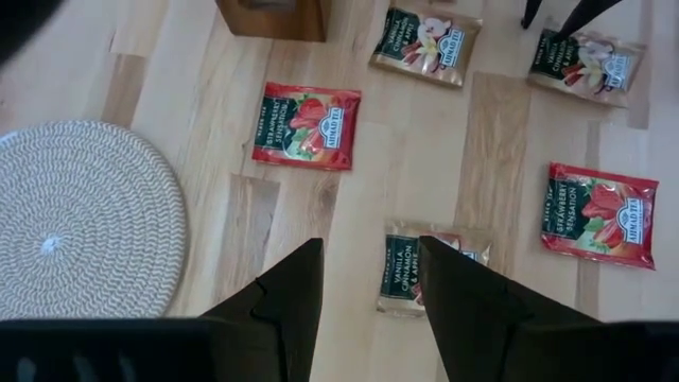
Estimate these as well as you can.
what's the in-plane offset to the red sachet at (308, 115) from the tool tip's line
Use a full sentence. The horizontal and vertical correction to target the red sachet at (308, 115) is 1.4 in left and 0.9 in up.
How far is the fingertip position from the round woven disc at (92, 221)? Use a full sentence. The round woven disc at (92, 221) lies roughly 9.6 in from the fingertips.
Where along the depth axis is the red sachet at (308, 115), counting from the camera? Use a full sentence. Looking through the camera, the red sachet at (308, 115) is about 10.4 in away.
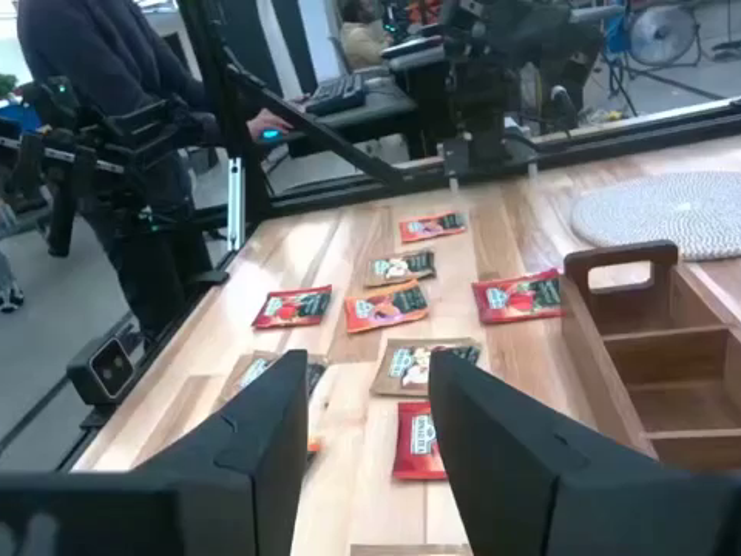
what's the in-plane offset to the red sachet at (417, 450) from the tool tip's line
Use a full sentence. The horizontal and vertical correction to target the red sachet at (417, 450) is 1.9 in right and 6.0 in down.
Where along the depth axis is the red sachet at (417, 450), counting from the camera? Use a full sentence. Looking through the camera, the red sachet at (417, 450) is about 12.2 in away.
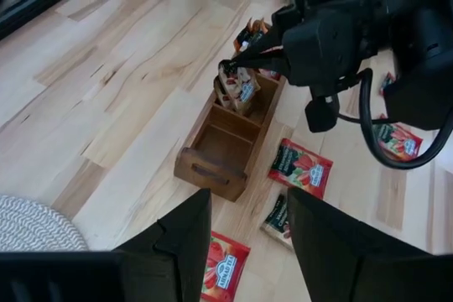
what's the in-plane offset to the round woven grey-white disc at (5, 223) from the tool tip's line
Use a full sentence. The horizontal and vertical correction to target the round woven grey-white disc at (5, 223) is 8.6 in left and 3.6 in down.
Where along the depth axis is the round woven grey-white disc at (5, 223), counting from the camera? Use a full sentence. Looking through the camera, the round woven grey-white disc at (5, 223) is about 9.9 in away.
